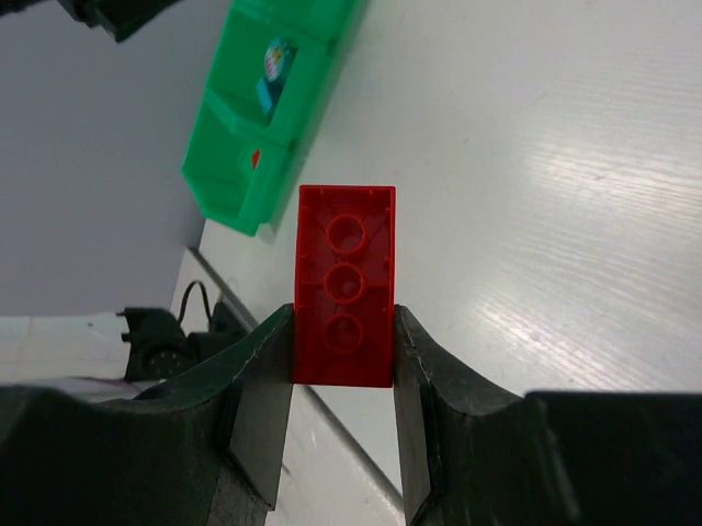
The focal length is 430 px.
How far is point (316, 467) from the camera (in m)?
0.43
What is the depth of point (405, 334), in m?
0.11
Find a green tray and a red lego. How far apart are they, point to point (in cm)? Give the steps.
Green tray: pixel (261, 145), depth ≈ 49.5 cm
Red lego: pixel (344, 265), depth ≈ 13.6 cm
Gap in the image plane ≈ 17.3 cm
Depth gap = 49.5 − 13.6 = 35.9 cm
Straight-line distance = √(gap in the image plane² + depth gap²) = √(17.3² + 35.9²) = 39.9 cm
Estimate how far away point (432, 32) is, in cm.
37.1
